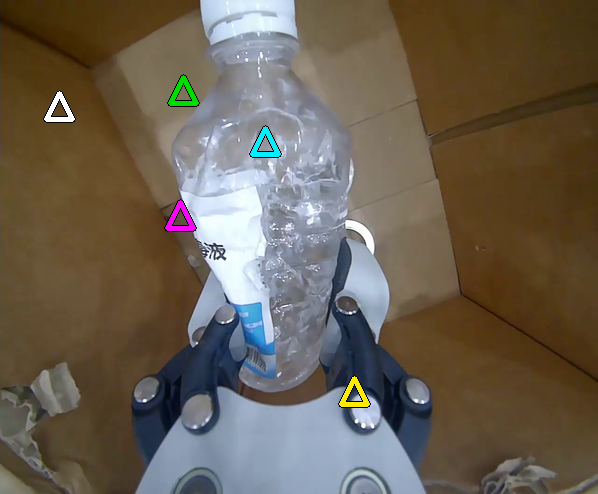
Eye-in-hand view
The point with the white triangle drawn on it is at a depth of 125 mm.
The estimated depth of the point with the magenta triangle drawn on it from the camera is 196 mm.
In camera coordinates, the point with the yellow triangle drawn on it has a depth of 67 mm.
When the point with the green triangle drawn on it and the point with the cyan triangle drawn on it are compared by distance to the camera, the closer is the point with the cyan triangle drawn on it.
